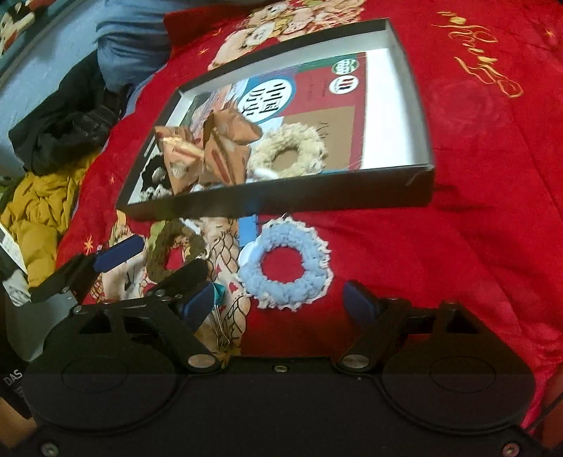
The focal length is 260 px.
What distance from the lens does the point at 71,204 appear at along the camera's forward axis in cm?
46.5

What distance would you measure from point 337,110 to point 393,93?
0.056 meters

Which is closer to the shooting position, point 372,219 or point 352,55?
point 372,219

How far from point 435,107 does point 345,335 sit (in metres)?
0.186

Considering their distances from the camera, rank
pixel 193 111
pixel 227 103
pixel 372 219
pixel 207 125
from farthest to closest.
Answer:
pixel 193 111 > pixel 227 103 > pixel 207 125 > pixel 372 219

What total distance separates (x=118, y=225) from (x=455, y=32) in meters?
0.511

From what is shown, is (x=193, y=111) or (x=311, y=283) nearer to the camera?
(x=311, y=283)

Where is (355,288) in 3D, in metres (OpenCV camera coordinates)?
(0.034, 0.030, 0.110)

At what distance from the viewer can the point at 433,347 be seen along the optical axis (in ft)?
0.179

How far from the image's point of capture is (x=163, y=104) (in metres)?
0.419

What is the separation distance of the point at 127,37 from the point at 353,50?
24.44 inches

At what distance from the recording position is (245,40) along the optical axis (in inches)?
15.89

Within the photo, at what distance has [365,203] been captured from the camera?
0.539ft

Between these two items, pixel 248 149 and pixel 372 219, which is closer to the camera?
pixel 372 219

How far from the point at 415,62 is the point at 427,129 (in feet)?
0.460

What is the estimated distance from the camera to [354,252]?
16.4cm

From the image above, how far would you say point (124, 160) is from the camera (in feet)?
1.237

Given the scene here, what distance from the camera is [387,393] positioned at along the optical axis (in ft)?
0.143

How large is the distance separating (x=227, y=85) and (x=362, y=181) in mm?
281

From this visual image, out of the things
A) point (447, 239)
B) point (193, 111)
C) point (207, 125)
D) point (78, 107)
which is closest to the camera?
point (447, 239)

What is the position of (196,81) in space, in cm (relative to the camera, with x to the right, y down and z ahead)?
(-12.5, -20.9, 33.9)

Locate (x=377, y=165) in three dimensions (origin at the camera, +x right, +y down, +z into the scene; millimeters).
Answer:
(70, -40, 176)

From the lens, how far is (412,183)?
0.440 feet
